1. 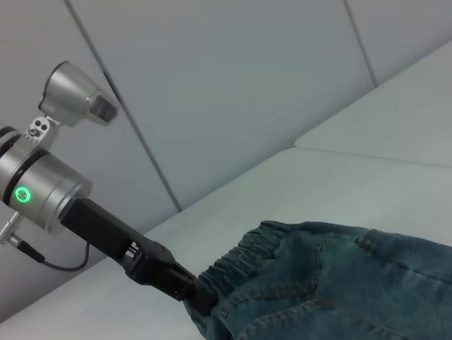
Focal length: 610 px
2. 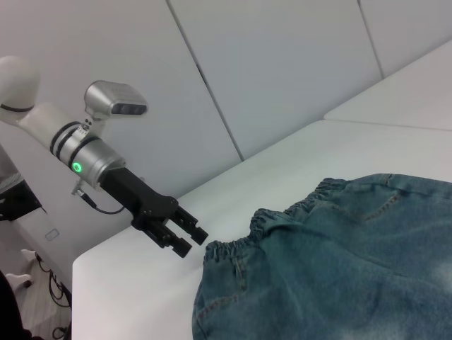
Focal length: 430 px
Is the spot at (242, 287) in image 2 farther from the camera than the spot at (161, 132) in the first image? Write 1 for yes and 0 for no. 0
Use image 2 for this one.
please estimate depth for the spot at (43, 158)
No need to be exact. 83 centimeters
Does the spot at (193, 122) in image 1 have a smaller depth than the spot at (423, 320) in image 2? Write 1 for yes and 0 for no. 0
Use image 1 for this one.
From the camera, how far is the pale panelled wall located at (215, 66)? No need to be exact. 90 centimeters
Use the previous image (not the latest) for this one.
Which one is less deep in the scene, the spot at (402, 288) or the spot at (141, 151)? The spot at (402, 288)
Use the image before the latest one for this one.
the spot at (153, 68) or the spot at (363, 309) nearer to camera The spot at (363, 309)
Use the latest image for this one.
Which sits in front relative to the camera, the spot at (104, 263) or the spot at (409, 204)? The spot at (409, 204)
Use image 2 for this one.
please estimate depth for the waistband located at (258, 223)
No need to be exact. 52 centimeters
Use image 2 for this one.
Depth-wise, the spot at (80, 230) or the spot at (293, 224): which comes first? The spot at (293, 224)
